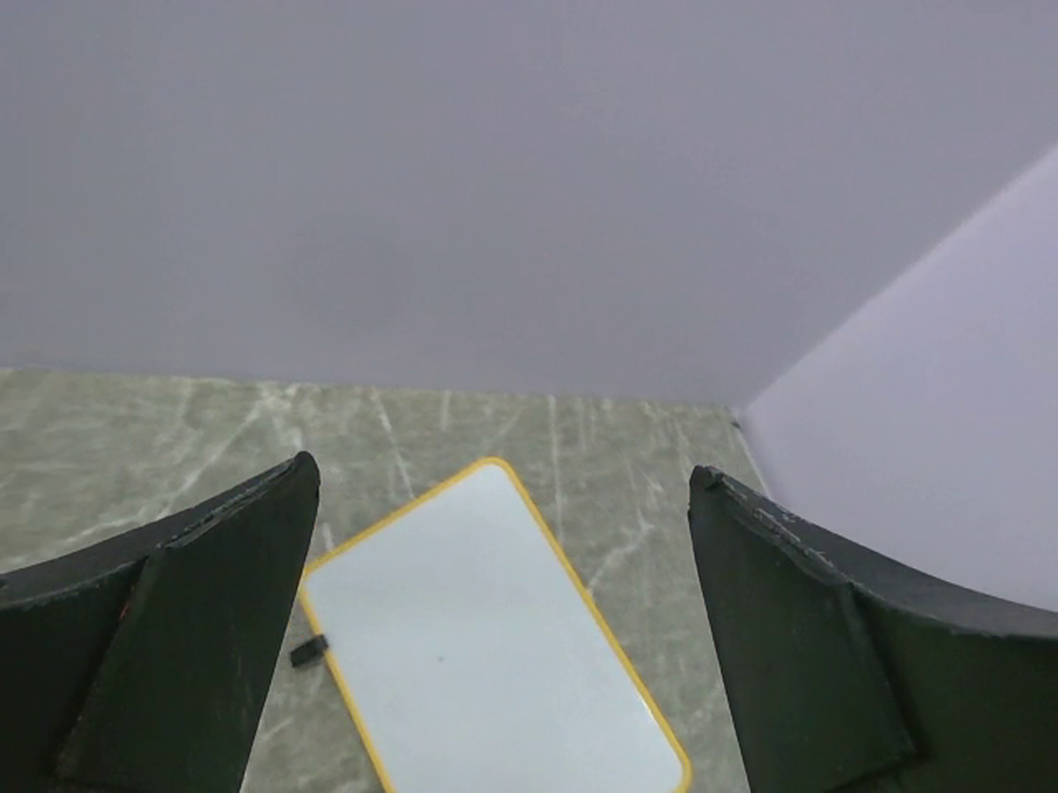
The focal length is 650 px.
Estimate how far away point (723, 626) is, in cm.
12.2
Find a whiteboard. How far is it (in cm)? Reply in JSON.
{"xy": [481, 646], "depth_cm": 51.9}
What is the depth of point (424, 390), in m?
0.773
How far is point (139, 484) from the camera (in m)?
0.565
